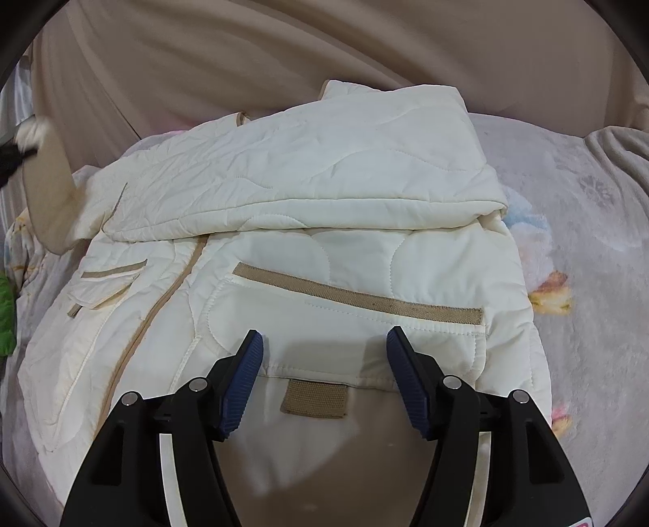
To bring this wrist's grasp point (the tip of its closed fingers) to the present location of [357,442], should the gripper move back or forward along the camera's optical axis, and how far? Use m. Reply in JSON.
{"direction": "back", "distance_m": 0.042}

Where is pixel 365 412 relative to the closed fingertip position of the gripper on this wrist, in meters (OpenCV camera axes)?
(0.015, 0.024, -0.034)

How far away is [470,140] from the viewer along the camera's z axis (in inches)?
6.02

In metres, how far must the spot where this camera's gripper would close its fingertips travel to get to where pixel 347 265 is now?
0.044

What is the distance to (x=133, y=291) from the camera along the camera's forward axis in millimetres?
159

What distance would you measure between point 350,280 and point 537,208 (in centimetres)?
19.1

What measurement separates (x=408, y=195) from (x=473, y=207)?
4.4cm

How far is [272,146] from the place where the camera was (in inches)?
7.88

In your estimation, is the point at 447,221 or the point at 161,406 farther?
the point at 447,221

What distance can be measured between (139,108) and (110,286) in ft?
1.491

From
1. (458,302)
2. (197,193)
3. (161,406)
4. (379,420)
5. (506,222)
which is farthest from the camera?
(197,193)

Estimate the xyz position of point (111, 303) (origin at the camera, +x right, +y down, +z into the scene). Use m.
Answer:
(-0.177, 0.026, 0.149)

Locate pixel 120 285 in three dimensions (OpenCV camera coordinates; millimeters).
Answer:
(-175, 12, 160)

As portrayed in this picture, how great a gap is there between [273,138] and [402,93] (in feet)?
0.443

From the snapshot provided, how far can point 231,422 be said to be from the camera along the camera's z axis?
6.8cm

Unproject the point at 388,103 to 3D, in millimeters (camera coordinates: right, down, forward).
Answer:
(57, -155, 189)

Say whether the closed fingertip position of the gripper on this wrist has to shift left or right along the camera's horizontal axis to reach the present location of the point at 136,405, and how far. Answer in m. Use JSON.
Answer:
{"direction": "left", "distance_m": 0.064}

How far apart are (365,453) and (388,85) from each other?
40.6cm

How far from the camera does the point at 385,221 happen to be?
14.6 cm

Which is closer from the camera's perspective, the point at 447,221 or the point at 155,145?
the point at 447,221

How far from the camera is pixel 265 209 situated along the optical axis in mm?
160

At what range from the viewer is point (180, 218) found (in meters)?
0.191

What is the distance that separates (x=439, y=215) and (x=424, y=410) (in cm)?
11.1

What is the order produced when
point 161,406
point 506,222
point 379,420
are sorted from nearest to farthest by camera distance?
point 161,406 < point 379,420 < point 506,222

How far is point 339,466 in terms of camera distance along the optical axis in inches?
3.20

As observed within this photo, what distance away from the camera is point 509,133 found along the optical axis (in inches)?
9.15
